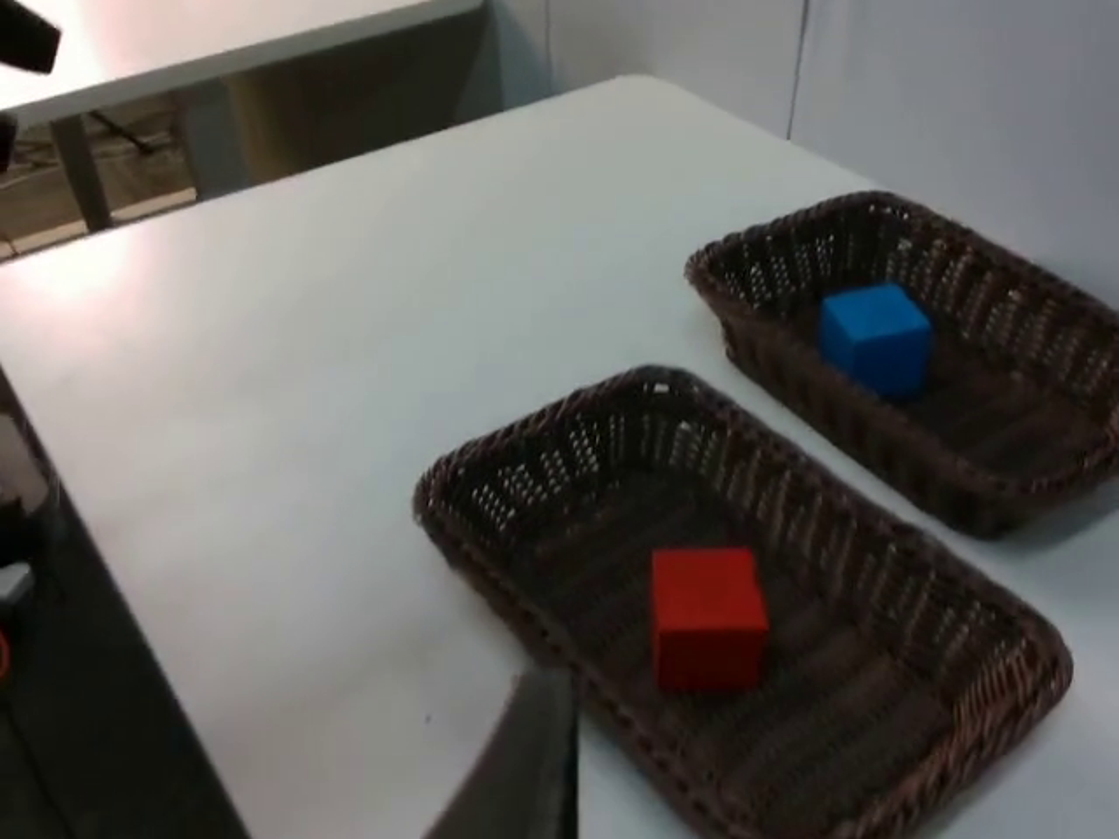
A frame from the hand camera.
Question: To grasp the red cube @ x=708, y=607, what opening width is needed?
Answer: Something like 5 cm.

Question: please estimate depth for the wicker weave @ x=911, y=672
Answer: It's 53 cm away.

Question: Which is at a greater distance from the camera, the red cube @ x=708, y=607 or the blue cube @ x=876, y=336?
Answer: Looks like the blue cube.

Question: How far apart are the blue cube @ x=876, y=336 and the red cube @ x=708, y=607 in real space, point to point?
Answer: Somewhere around 24 cm.

